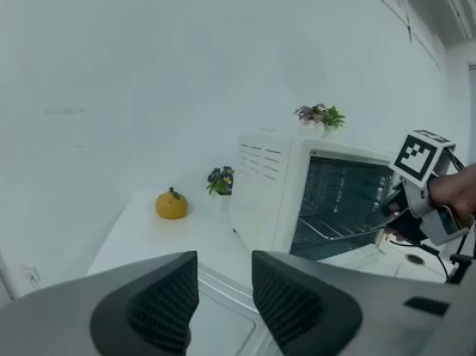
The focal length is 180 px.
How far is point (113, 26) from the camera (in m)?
0.471
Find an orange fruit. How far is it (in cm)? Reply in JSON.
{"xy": [172, 204], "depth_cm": 51.5}
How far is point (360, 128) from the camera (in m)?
0.839
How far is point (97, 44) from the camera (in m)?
0.470
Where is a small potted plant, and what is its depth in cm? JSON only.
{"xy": [223, 180], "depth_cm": 59.8}
